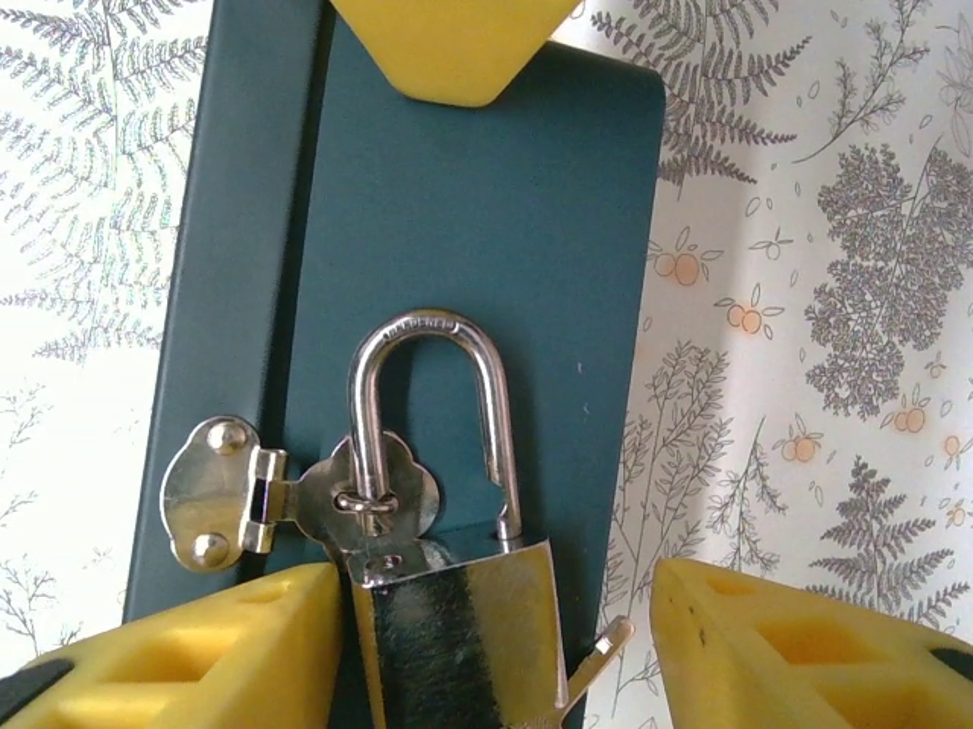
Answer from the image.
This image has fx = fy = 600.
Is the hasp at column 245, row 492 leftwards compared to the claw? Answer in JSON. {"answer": true}
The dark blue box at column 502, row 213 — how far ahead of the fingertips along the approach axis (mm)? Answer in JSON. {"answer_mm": 34}
